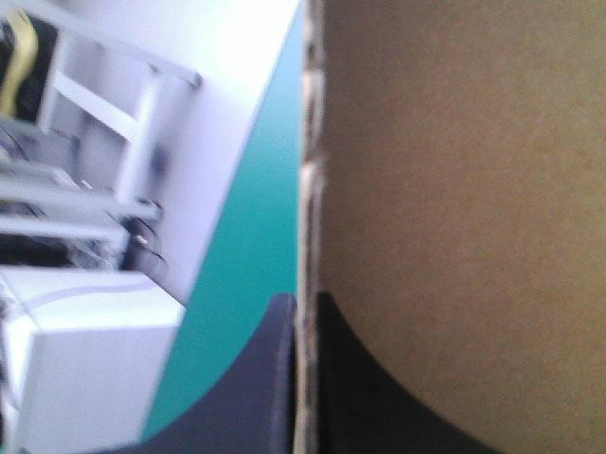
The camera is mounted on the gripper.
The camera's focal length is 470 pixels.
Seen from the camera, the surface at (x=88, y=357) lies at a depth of one hundred thirty-one centimetres.
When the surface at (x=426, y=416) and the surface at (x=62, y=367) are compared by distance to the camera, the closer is the surface at (x=426, y=416).
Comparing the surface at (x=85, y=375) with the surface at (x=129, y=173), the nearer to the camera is the surface at (x=85, y=375).
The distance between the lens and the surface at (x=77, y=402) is one hundred thirty-two centimetres.
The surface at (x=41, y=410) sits one hundred twenty-seven centimetres from the camera.
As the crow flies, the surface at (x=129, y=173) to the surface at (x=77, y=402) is eighty-one centimetres.
